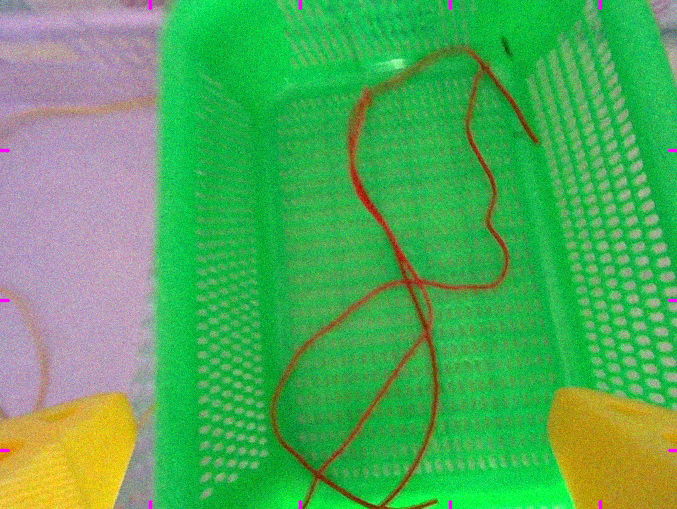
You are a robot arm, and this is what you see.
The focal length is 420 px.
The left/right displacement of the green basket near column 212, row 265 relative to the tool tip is 7.1 centimeters to the left.
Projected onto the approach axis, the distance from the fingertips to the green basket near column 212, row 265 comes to 14.0 centimeters.
